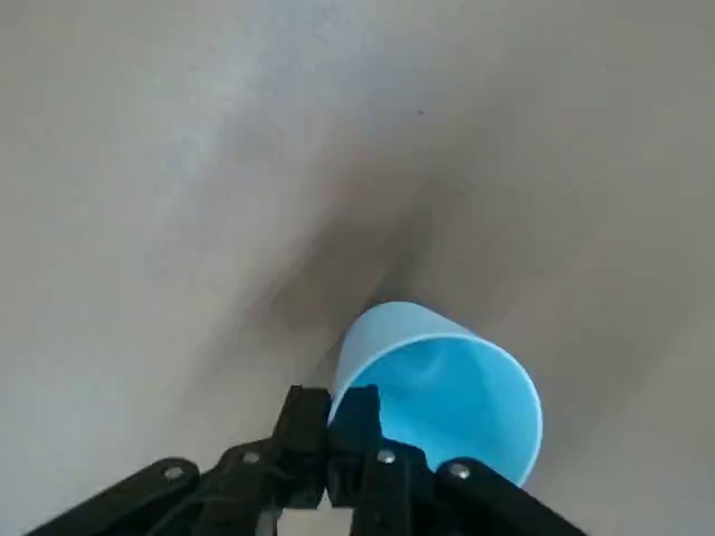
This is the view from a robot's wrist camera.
Given the surface at (150, 496) and the surface at (560, 375), the farther one from the lens is the surface at (560, 375).
The surface at (406, 242) appears at a camera distance of 21.6cm.
The depth of the surface at (631, 430) is 26.5cm.
The estimated depth of the surface at (469, 252) from the camera is 22.0cm.
Measured from the camera, the surface at (617, 409) is 26.0cm away.
